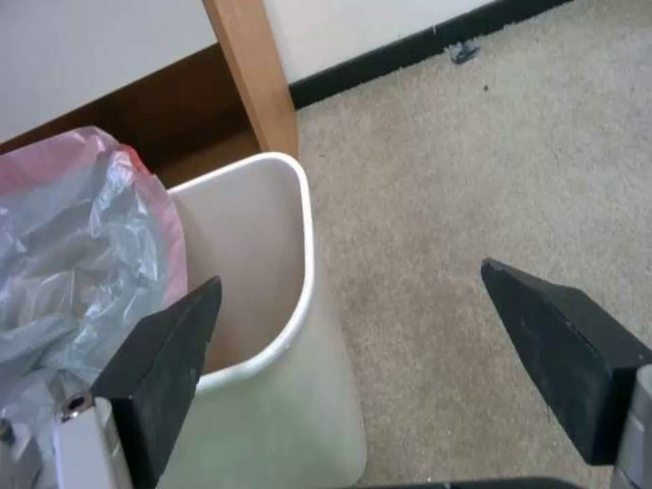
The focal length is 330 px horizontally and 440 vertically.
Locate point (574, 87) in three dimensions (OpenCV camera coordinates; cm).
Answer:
(49.1, -23.5, 64.4)

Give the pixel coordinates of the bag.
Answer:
(82, 231)

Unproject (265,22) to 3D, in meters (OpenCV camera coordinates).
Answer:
(-0.127, -0.348, 0.681)

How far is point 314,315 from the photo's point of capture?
0.701 ft

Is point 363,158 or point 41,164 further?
point 363,158

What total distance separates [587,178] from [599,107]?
0.147m

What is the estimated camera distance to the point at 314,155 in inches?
28.81

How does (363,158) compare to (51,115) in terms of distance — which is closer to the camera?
(51,115)

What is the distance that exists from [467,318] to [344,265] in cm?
20.3

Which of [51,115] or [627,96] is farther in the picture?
[627,96]

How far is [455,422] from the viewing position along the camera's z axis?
1.364 feet

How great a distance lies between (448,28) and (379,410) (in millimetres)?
695

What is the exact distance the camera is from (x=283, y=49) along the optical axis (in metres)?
0.782

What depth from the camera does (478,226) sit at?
54.6 centimetres

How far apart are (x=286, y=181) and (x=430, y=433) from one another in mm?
306

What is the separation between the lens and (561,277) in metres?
0.472

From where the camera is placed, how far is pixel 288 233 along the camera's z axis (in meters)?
0.325

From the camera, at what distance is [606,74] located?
638mm
